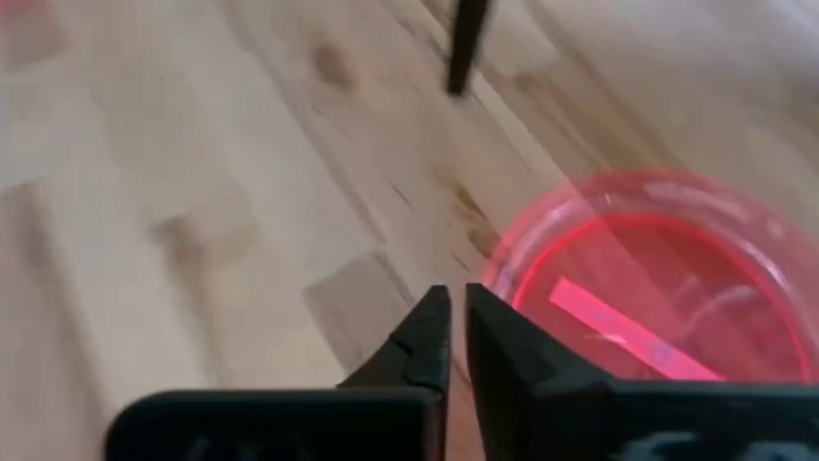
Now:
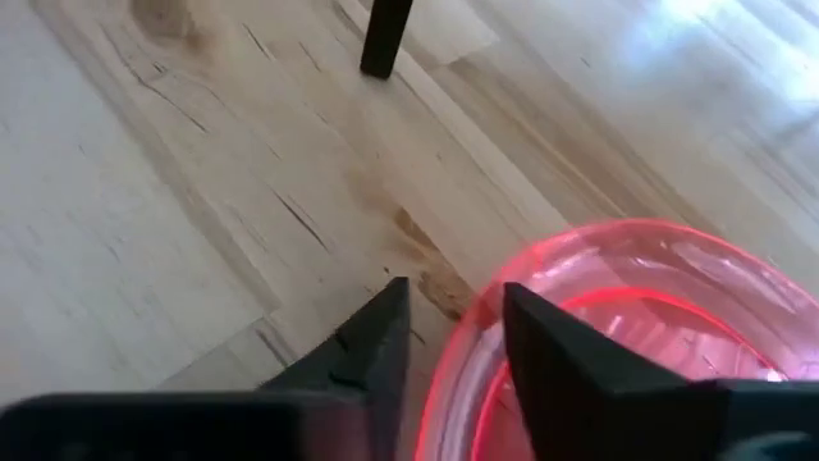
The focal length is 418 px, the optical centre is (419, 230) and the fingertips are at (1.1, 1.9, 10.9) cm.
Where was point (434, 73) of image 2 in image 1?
[501, 88]
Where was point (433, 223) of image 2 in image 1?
[481, 195]
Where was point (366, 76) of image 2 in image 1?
[449, 94]
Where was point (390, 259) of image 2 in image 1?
[453, 219]
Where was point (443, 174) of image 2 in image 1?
[492, 162]
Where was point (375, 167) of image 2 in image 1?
[450, 160]
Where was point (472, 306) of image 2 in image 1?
[497, 251]
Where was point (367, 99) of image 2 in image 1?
[449, 112]
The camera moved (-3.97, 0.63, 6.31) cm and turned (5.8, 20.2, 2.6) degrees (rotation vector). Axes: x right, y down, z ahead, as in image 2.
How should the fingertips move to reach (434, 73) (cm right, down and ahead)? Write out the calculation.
In image 1: (501, 88)
Lens distortion: small
With the camera's turn undone = (501, 88) rotated by (-5.8, -20.2, -2.6) degrees = (346, 134)
Shift in x = 346 − 434 = -88 px
Pixels from centre = 346 − 419 = -73 px
Depth = (focal length × move right − pixels from centre × move ahead) ÷ shift = (418 × (-3.97) − (-73) × 6.31) ÷ (-88) = (-1659.46 − (-460.63)) ÷ (-88) = -1198.83 ÷ (-88) = 13.6 cm
Right of the camera = (x − centre x) × depth ÷ focal length = (434 − 419) × 13.6 ÷ 418 = 0.5 cm
Down from the camera = (y − centre y) × depth ÷ focal length = (73 − 230) × 13.6 ÷ 418 = -5.1 cm
From the fingertips = (right, down, depth) − fingertips = (0.5, -5.1, 13.6) − (1.1, 1.9, 10.9) = (-0.6, -7.0, 2.7) cm
Between the fingers? no
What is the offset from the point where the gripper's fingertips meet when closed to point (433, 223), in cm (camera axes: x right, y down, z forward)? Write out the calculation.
In image 1: (481, 195)
Lens distortion: small
With the camera's turn undone = (481, 195) rotated by (-5.8, -20.2, -2.6) degrees = (331, 238)
Shift in x = 331 − 433 = -102 px
Pixels from centre = 331 − 419 = -88 px
Depth = (focal length × move right − pixels from centre × move ahead) ÷ shift = (418 × (-3.97) − (-88) × 6.31) ÷ (-102) = (-1659.46 − (-555.28)) ÷ (-102) = -1104.18 ÷ (-102) = 10.8 cm
Right of the camera = (x − centre x) × depth ÷ focal length = (433 − 419) × 10.8 ÷ 418 = 0.4 cm
Down from the camera = (y − centre y) × depth ÷ focal length = (223 − 230) × 10.8 ÷ 418 = -0.2 cm
From the fingertips = (right, down, depth) − fingertips = (0.4, -0.2, 10.8) − (1.1, 1.9, 10.9) = (-0.7, -2.1, -0.1) cm
Between the fingers? no
